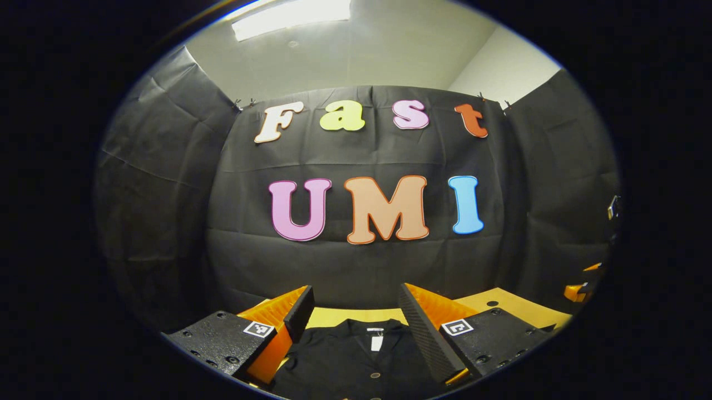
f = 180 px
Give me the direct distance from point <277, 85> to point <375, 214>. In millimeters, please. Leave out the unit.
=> 2328
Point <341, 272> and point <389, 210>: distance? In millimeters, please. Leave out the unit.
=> 337
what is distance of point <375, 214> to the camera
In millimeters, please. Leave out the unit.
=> 672
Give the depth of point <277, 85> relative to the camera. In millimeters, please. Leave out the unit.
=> 1642
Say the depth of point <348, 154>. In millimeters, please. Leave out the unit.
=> 739
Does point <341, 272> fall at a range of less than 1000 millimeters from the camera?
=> Yep
